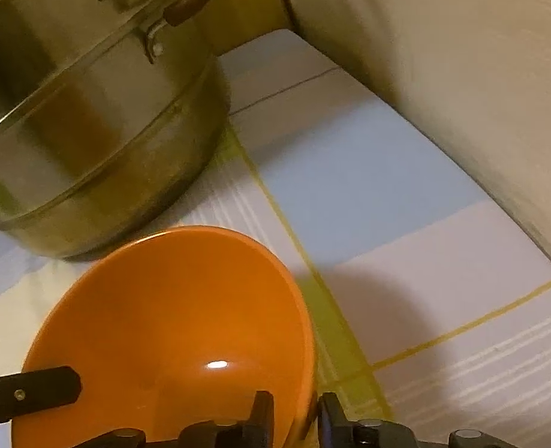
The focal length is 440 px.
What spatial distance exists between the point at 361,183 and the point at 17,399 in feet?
0.806

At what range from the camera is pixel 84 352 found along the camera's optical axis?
0.635 feet

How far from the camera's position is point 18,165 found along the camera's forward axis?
0.924 feet

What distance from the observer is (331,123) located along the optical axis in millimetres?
361

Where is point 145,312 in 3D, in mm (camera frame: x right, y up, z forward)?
(-61, -40, 202)

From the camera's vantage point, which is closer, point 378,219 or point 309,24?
point 378,219

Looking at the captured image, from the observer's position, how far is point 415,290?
237mm

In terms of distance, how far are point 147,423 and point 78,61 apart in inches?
8.62

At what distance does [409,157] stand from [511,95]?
0.108 metres

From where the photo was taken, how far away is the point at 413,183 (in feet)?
0.944

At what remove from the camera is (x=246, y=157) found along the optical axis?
0.372 m

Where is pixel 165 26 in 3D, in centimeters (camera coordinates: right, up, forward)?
(-7.5, 13.7, 28.0)

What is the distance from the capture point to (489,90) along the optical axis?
0.222m

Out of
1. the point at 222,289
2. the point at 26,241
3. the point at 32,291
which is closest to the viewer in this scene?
the point at 222,289

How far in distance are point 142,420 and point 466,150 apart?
0.844 feet

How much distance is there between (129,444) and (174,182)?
0.281 metres

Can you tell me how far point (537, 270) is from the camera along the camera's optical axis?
21.5cm

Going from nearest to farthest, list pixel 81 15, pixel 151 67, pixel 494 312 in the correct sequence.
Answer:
pixel 494 312 → pixel 81 15 → pixel 151 67

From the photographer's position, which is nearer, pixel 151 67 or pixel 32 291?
pixel 151 67

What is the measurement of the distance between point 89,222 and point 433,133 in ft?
0.881

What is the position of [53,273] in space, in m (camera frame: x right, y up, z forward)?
(-0.207, -0.039, 0.379)

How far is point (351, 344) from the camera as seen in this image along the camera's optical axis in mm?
230

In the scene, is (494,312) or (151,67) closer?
(494,312)
